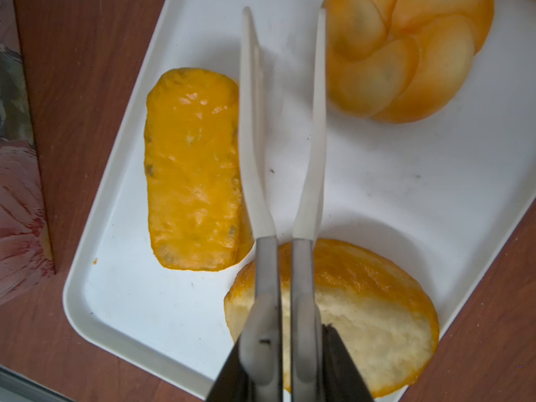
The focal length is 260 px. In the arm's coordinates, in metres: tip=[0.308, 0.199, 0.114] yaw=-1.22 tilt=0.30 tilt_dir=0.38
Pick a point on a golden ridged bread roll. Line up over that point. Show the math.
Golden ridged bread roll: pixel (408, 16)
Spot straight below the gripper: (292, 345)
Error right in the picture: about 0.058 m
Error up in the picture: about 0.128 m
Picture right, in the arm's axes = (cos(yaw), sin(yaw)) = (cos(-1.22), sin(-1.22)) = (0.344, -0.939)
Picture up, in the arm's axes = (-sin(yaw), cos(yaw)) = (0.939, 0.344)
Move = error right * picture right + error up * picture up = 0.058 * (0.344, -0.939) + 0.128 * (0.939, 0.344) = (0.140, -0.010) m
Target = tip + move = (0.308, 0.199) + (0.140, -0.010) = (0.448, 0.189) m
Distance to move = sqrt(0.140^2 + (-0.010)^2) = 0.140 m
Lined up already (within 0.02 m)? 0.140 >= 0.02, so no
